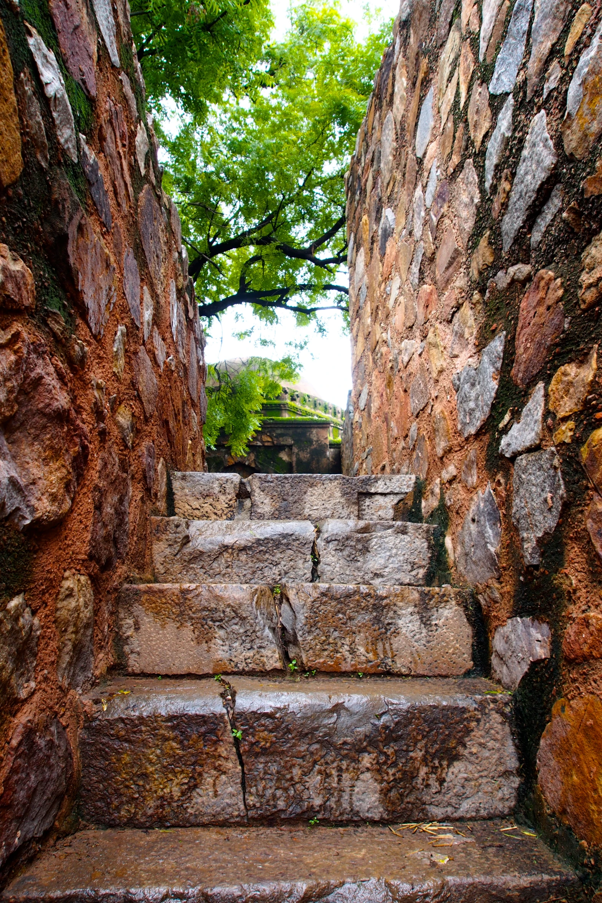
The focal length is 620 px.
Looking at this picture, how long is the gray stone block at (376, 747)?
about 0.63 m
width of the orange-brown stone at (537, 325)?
about 0.10 m
